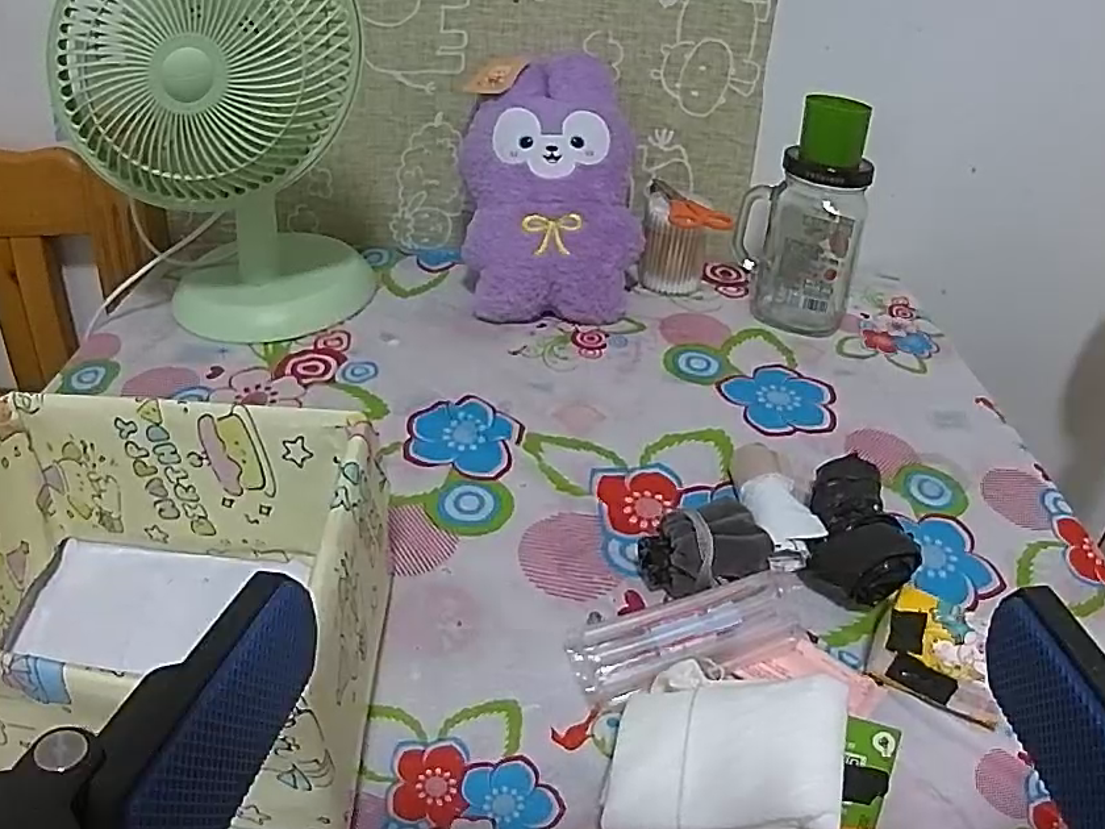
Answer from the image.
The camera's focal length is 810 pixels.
To shift a zoomed-in viewing window from the green desk fan over to the green lid, would the window move right or left?

right

Which direction, left or right, must x grow across the image so that the green lid gets a smaller x than the purple plush toy?

left

If columns are counted from the image's left edge, is the green desk fan's column number minus the purple plush toy's negative or positive?

negative

Towing the green desk fan and the purple plush toy away from the lens together, is the purple plush toy the trailing one?

no

Which side of the photo is the white cloth at (743,762) not on, right or left?

left

After a vertical flip of this frame, where would the pale yellow fabric storage box at (188,477) appear: left or right?

left

